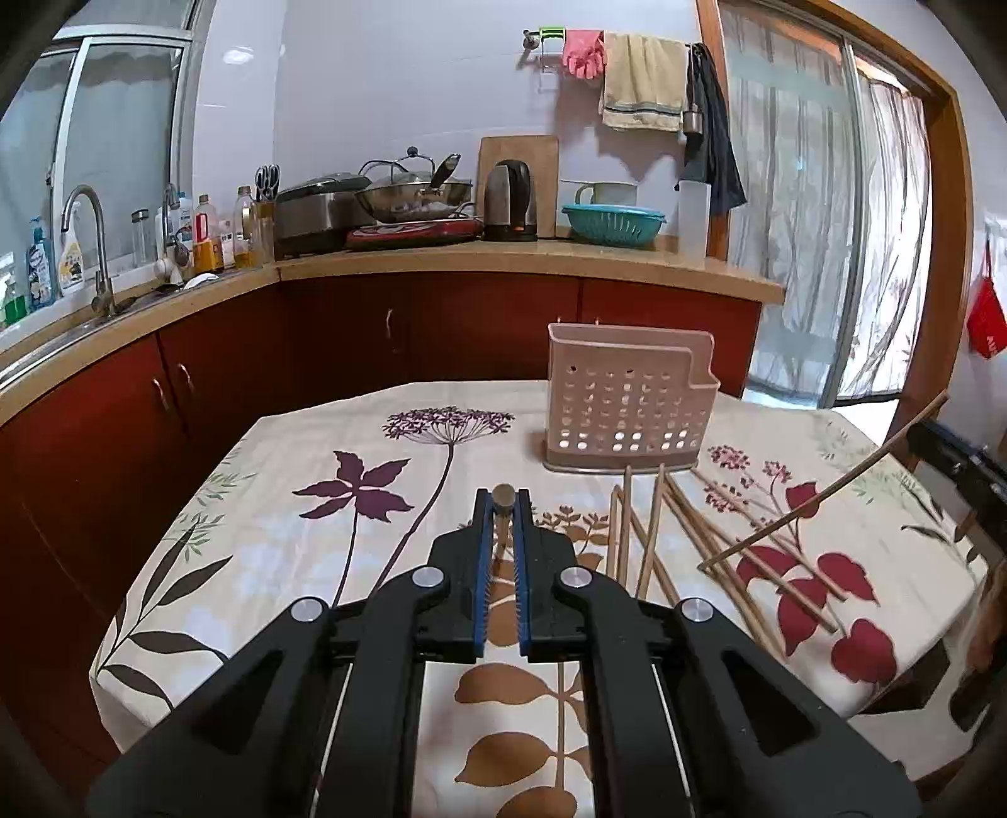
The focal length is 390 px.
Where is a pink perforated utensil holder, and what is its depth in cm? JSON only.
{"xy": [630, 393], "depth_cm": 36.5}
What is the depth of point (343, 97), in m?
1.05
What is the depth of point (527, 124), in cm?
101.8
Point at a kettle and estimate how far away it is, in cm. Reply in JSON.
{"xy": [508, 200], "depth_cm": 89.7}
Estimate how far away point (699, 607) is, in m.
0.07
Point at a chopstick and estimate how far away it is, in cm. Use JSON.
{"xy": [788, 546], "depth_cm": 28.8}
